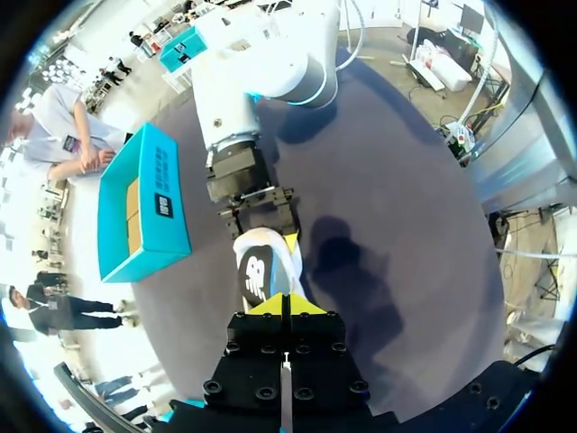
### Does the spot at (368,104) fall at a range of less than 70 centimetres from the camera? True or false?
True.

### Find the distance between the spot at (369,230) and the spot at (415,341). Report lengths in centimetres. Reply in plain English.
The real-world distance between the spot at (369,230) and the spot at (415,341) is approximately 25.1 centimetres.

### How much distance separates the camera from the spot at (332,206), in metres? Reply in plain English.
The estimated depth of the spot at (332,206) from the camera is 0.346 metres.

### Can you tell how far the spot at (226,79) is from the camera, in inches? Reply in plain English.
The spot at (226,79) sits 8.7 inches from the camera.

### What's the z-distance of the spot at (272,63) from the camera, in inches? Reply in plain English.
From the viewpoint of this photo, the spot at (272,63) is 7.4 inches away.

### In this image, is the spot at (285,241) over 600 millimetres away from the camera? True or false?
False.

